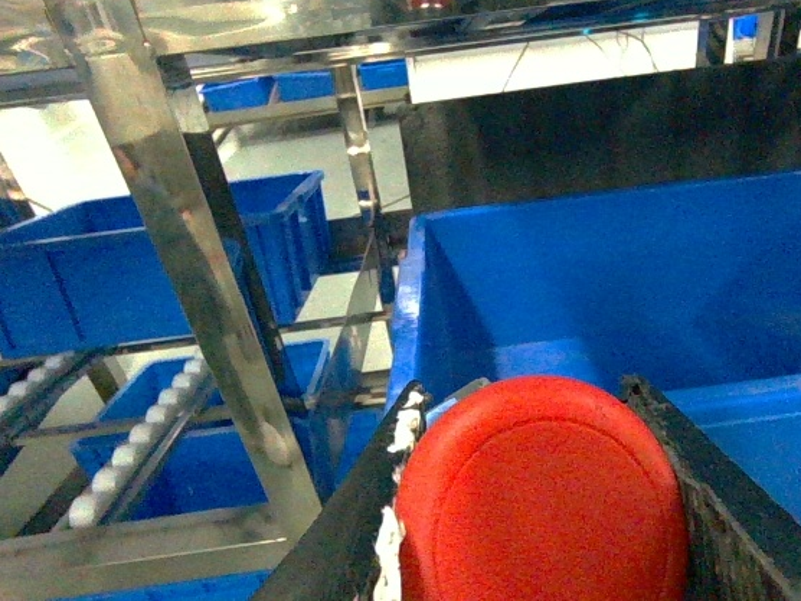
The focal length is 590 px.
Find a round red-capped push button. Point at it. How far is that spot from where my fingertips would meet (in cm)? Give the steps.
Where the fingertips would meet: pixel (523, 405), depth ≈ 10.0 cm
Round red-capped push button: pixel (539, 492), depth ≈ 6.9 cm
Ahead = object depth − fingertip depth = 6.9 − 10.0 = -3.1 cm
Right of the fingertips ≈ -0.1 cm
Down from the fingertips ≈ 0.3 cm
Straight-line distance = √(ahead² + right² + down²) = √((-3.1)² + (-0.1)² + 0.3²) = 3.1 cm
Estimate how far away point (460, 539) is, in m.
0.066
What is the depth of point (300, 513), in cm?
42.5
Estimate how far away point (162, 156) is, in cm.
27.9
